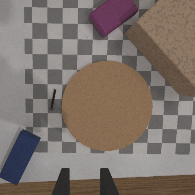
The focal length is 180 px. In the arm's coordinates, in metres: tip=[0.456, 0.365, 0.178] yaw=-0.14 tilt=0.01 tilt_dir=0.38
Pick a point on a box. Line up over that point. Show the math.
Box: at (178, 43)
Where the gripper would land: (83, 142)
Offset right in the image ≈ 0.082 m
Offset up in the image ≈ 0.104 m
Image right, in the arm's axes = (cos(yaw), sin(yaw)) = (cos(-0.14), sin(-0.14)) = (0.990, -0.140)
Image up, in the arm's axes = (-sin(yaw), cos(yaw)) = (0.140, 0.990)
Move = offset right × image right + offset up × image up = 0.082 × (0.990, -0.140) + 0.104 × (0.140, 0.990) = (0.096, 0.091) m
New position = tip + move = (0.456, 0.365) + (0.096, 0.091) = (0.552, 0.456) m
Length of the move = √(0.096² + 0.091²) = 0.132 m
Already lined up (within 0.02 m)? 0.132 ≥ 0.02, so no
